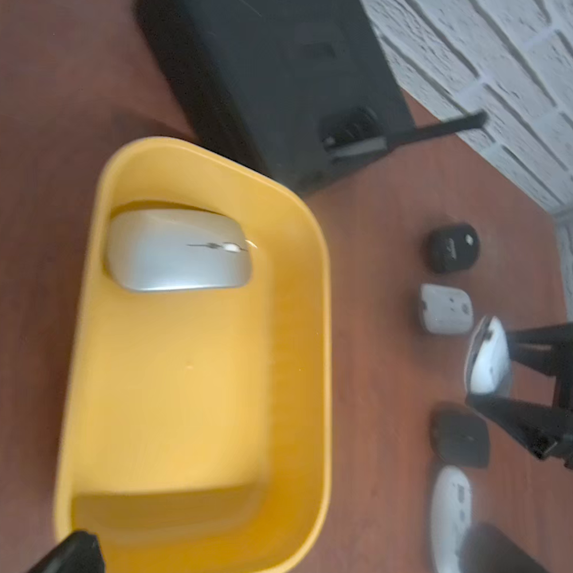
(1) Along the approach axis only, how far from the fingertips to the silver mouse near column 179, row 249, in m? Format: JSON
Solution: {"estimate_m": 0.196}
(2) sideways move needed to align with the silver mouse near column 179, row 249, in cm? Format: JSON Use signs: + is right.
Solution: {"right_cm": -7.4}
